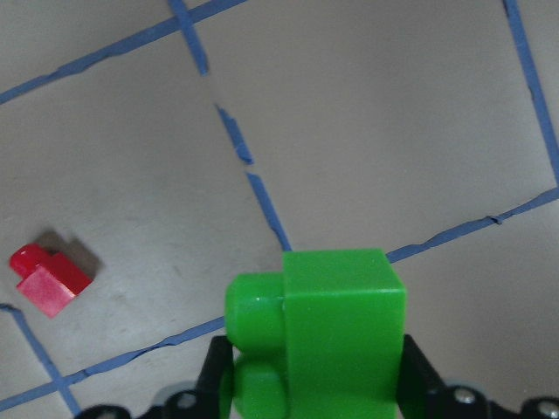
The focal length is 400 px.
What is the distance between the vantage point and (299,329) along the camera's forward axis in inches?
5.08

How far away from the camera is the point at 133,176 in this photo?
330mm

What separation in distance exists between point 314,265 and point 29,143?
0.289 metres

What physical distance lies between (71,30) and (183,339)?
269 millimetres

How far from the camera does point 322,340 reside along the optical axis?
13.0 cm

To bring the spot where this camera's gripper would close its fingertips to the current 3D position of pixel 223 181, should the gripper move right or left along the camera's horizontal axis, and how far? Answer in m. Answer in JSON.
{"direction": "left", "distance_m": 0.062}

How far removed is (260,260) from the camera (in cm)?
34.8

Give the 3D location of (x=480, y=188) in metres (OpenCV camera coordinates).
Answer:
(0.166, -0.015, 0.341)

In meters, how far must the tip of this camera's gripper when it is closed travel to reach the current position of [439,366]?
0.265

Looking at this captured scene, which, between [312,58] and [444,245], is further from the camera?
[444,245]

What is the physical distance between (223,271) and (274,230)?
0.057 m

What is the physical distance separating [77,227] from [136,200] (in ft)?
0.183

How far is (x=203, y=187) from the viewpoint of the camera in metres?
0.334

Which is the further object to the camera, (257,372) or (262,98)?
(262,98)

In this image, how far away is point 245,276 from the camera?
146 millimetres

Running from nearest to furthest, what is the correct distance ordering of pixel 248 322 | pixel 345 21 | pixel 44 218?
1. pixel 248 322
2. pixel 345 21
3. pixel 44 218

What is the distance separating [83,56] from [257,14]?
138mm

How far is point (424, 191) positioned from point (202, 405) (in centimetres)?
28.0

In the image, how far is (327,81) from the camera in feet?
1.051

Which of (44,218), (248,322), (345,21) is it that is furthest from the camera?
(44,218)

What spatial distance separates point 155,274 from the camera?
348 millimetres

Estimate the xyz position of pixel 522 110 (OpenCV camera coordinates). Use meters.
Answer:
(0.195, -0.079, 0.329)

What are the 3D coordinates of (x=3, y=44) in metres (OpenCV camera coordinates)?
(-0.215, -0.124, 0.306)

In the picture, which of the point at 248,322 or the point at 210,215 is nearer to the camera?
the point at 248,322

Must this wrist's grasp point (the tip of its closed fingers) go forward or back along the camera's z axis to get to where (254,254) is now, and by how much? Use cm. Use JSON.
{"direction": "forward", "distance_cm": 18.8}

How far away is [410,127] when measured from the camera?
329mm

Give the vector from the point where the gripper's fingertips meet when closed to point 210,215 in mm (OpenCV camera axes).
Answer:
(-74, -53, 179)
